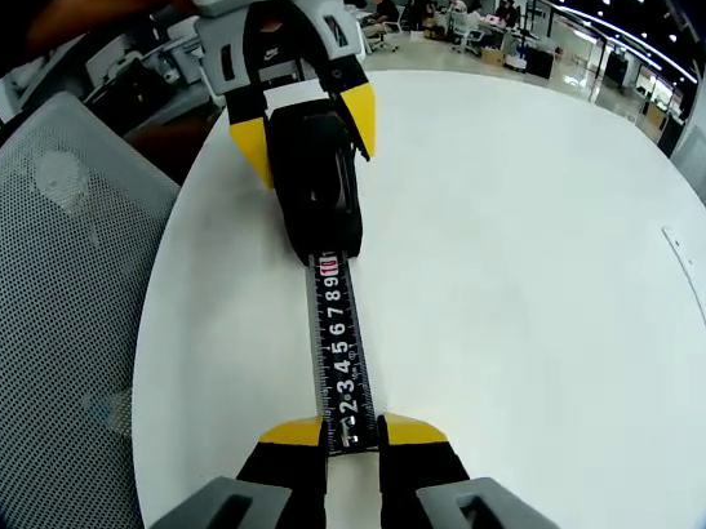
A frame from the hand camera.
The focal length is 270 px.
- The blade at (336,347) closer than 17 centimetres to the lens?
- Yep.
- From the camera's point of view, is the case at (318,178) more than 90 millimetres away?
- Yep.
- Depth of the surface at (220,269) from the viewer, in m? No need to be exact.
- 0.18 metres from the camera.
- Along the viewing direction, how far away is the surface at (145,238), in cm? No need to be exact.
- Approximately 22 centimetres.
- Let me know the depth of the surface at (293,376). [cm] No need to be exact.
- The depth is 14 centimetres.
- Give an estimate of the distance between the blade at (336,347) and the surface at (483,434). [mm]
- About 91 millimetres apart.
